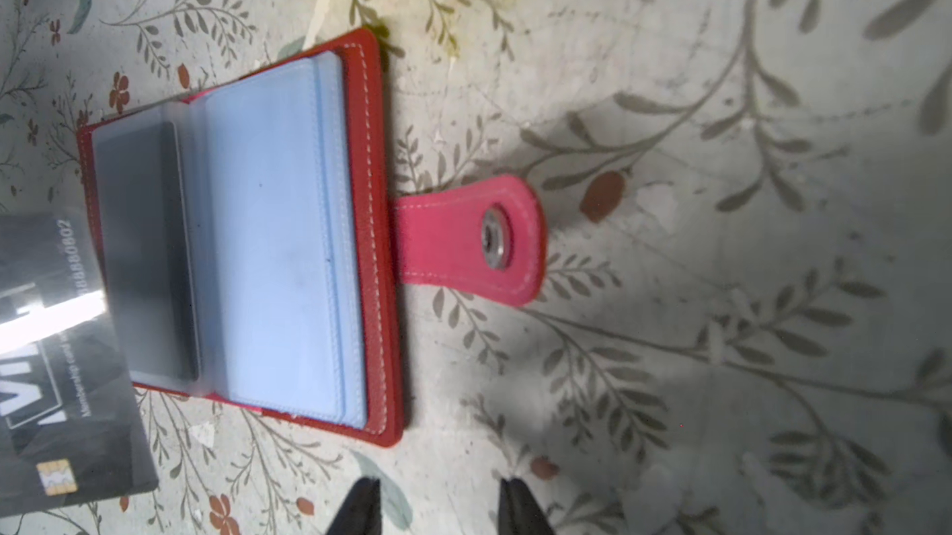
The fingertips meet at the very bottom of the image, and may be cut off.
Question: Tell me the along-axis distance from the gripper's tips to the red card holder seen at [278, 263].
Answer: ~2.2 inches

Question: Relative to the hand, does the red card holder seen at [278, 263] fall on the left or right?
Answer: left

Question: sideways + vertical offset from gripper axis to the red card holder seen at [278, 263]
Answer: 2.0 inches to the left, 0.9 inches up

